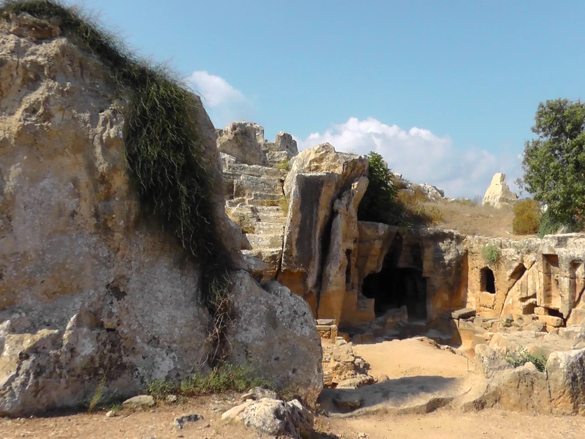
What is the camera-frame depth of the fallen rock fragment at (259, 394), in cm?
388.7
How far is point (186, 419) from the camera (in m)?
3.193
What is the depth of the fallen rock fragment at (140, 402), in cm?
354.5
